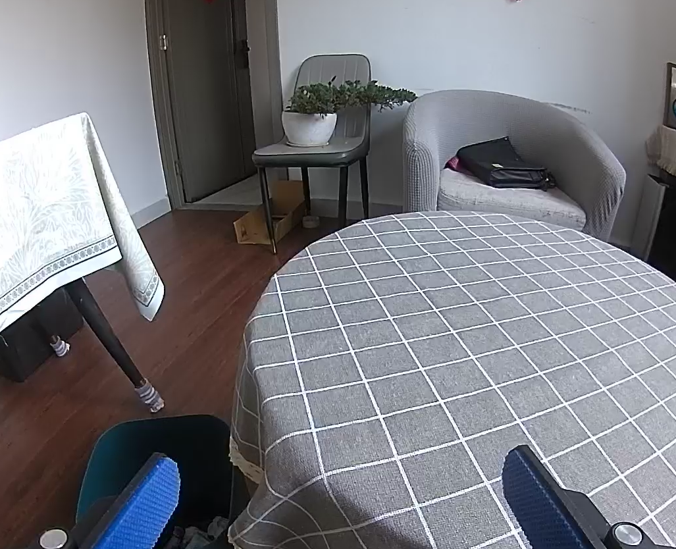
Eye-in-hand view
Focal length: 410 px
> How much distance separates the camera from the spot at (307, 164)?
147.3 centimeters
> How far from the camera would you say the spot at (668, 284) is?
37.0 centimeters
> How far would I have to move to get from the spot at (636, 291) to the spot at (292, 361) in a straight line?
36.6 centimeters
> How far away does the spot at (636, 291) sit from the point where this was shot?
35.0 centimeters
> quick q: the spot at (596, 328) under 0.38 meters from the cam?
Yes
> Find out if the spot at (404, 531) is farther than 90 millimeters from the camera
Yes
